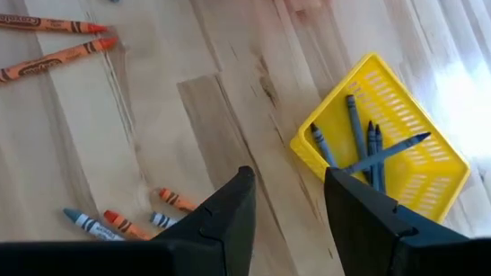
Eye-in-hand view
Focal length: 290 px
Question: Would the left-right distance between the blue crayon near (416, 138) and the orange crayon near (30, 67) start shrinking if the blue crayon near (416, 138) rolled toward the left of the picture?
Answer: yes

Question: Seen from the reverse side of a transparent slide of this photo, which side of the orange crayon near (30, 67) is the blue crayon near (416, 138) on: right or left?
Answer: left

